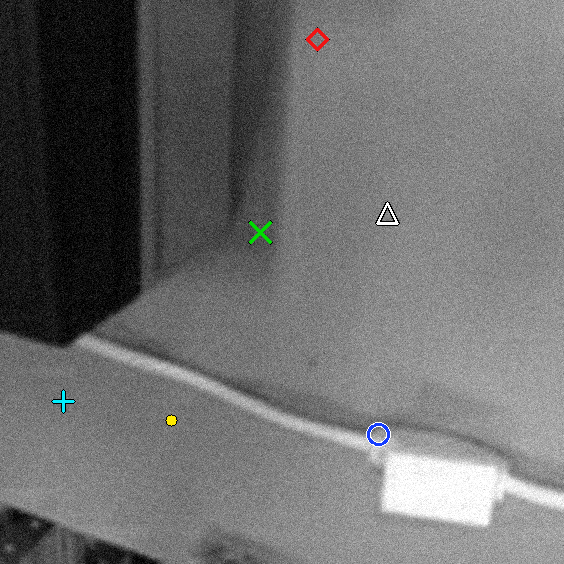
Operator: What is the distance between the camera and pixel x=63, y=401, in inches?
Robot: It's 15.2 in away.
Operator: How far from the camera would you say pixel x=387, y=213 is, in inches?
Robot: 11.1 in, roughly.
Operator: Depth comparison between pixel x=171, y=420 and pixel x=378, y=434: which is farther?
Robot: Pixel x=171, y=420 is farther.
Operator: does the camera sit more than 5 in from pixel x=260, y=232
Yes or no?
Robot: Yes.
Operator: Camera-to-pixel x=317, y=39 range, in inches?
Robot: It's 10.5 in away.
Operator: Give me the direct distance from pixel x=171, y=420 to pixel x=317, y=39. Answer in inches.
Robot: They're about 7.8 in apart.
